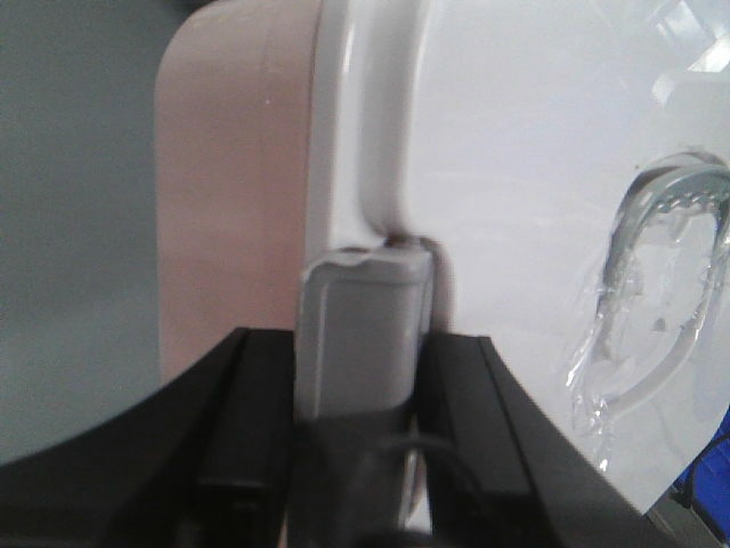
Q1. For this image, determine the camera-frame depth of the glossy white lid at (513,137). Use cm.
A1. Approximately 11.6 cm.

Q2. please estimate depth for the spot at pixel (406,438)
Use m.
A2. Approximately 0.101 m.

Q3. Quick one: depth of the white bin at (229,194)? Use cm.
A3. Approximately 11.4 cm.

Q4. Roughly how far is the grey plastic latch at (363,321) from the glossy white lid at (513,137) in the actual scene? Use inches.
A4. Approximately 2.0 in.

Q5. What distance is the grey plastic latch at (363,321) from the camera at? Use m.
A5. Approximately 0.093 m.

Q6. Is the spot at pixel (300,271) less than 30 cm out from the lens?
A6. Yes.

